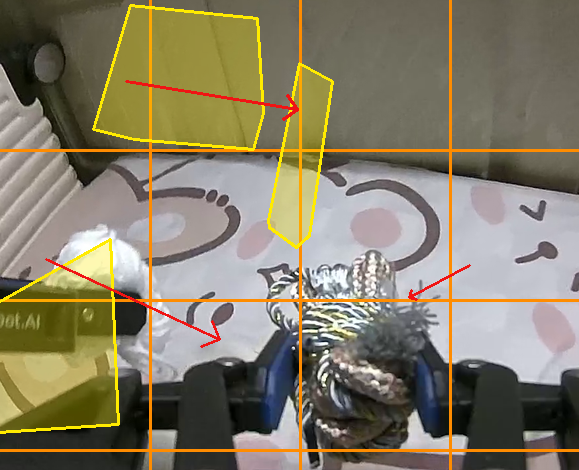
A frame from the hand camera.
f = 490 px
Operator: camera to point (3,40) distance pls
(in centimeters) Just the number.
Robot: 54.5
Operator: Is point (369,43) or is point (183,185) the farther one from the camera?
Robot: point (183,185)
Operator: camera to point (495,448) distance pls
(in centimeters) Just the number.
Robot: 6.1
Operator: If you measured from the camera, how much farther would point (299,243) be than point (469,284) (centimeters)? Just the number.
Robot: 6.7
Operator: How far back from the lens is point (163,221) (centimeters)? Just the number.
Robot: 49.0
